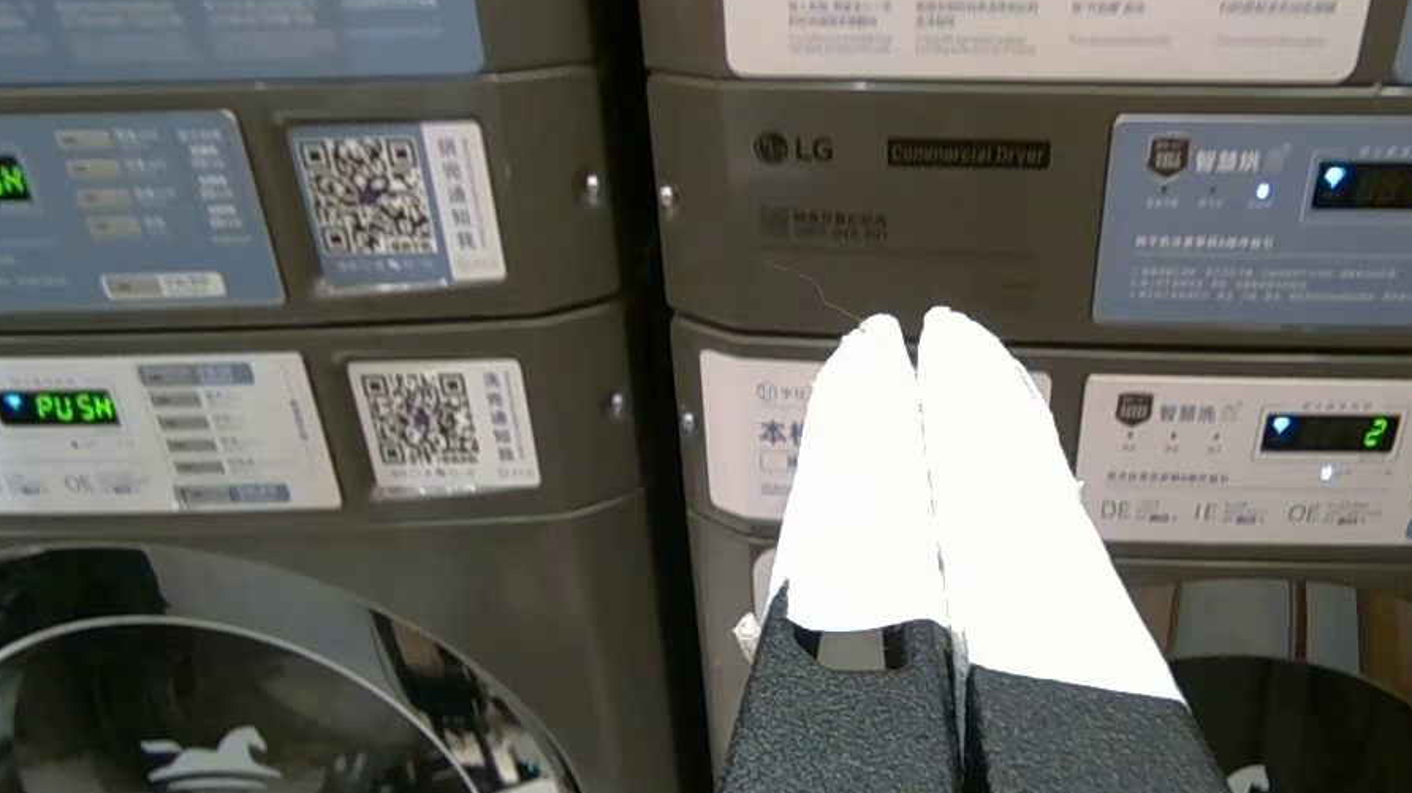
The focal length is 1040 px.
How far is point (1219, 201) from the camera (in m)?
0.485
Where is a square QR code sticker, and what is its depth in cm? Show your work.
Position in the image: (448, 431)
Endpoints: (363, 432), (528, 419)
Size in the image = √((528 − 363)² + (432 − 419)²) = 166 px
Actual size ≈ 9.8 cm
Distance from the camera = focal length × actual size ÷ size in the image = 1040 × 9.8 ÷ 166 = 61.4 cm
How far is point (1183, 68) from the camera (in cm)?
45.9
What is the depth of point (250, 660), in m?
0.697
